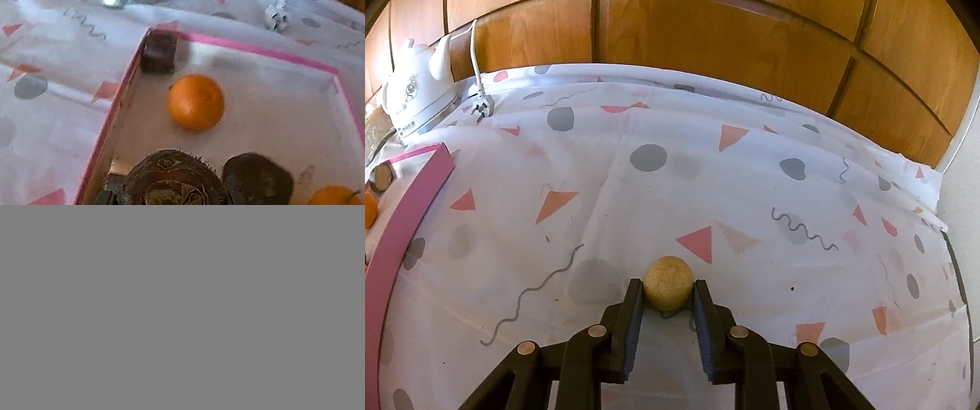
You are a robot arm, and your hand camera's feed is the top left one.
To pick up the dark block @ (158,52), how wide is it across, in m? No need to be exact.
Around 0.03 m across.
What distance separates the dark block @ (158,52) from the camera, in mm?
Somewhere near 242 mm.
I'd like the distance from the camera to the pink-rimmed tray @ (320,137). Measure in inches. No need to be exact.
Roughly 9 in.
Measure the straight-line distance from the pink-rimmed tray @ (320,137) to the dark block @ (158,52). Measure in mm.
Best guess: 152 mm.
